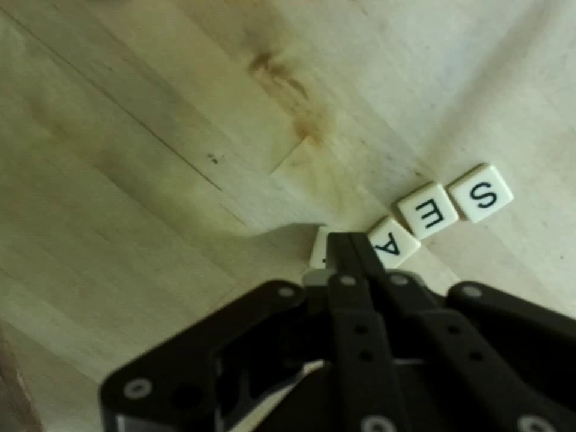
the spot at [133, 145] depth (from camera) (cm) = 17.4
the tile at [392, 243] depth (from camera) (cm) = 18.9
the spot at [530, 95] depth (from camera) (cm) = 17.0
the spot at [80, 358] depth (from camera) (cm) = 21.3
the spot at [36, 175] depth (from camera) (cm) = 17.8
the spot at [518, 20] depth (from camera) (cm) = 16.0
